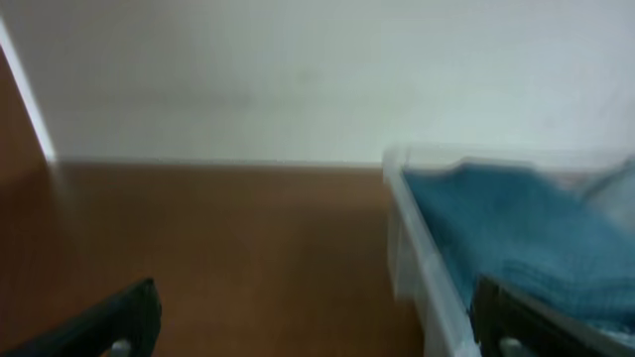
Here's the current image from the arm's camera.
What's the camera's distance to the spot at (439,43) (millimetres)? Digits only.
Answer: 546
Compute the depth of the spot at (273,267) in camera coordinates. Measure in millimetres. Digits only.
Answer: 382
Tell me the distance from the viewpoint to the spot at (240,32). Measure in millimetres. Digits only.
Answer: 548
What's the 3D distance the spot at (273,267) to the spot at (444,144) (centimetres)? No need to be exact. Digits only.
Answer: 42
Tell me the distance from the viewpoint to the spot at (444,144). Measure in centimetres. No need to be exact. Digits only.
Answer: 62
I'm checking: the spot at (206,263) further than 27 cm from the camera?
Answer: yes
